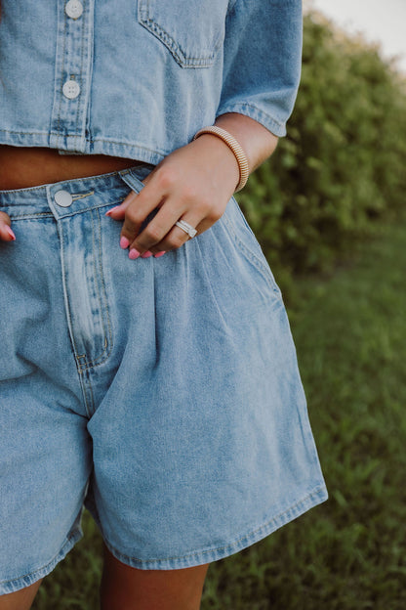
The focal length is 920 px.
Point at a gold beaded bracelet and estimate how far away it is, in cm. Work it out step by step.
Position in the image: (234, 150)
Endpoints: (211, 125), (247, 179)
Size in the image = √((247 - 211)² + (179 - 125)²) = 65 px
Real size ≈ 5.9 cm
Distance from the camera = focal length · real size / size in the image = 920 · 5.9 / 65 = 83.5 cm
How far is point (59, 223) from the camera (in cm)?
78.3
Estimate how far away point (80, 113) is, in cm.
78.5
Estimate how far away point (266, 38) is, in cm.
89.4
